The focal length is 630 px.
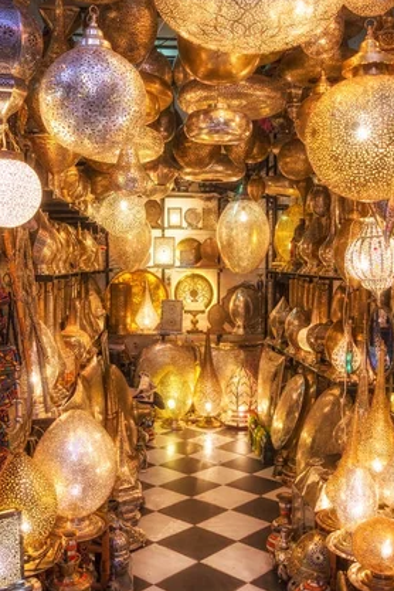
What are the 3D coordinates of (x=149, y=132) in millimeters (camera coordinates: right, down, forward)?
(-177, -608, 2330)

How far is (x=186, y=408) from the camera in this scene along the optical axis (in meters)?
5.78

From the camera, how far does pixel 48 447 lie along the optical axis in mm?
2233

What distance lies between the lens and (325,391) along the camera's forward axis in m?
3.65

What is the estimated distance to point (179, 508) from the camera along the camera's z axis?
405 cm

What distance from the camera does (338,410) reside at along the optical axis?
348 centimetres

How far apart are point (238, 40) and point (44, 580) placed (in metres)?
1.97

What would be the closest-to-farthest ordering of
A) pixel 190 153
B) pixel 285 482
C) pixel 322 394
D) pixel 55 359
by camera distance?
pixel 55 359
pixel 190 153
pixel 322 394
pixel 285 482

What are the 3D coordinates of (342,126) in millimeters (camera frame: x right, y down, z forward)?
(288, -334, 1227)

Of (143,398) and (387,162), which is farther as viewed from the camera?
(143,398)

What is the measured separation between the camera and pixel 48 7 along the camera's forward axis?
1.75 metres

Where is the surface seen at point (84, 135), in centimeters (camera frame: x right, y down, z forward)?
(-24, -33, 131)

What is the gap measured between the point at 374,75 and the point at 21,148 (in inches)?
44.5

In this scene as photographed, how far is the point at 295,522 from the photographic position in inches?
133

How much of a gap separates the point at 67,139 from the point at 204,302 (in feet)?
16.9

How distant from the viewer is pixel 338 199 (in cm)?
320

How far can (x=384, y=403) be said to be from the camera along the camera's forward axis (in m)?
2.31

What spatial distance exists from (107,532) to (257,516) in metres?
1.46

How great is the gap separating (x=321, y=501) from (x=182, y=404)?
3151mm

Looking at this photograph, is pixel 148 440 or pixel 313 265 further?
pixel 148 440

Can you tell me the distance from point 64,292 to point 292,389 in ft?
5.38

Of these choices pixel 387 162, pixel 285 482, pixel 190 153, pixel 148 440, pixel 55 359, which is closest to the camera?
pixel 387 162

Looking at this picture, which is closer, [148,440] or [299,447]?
[299,447]
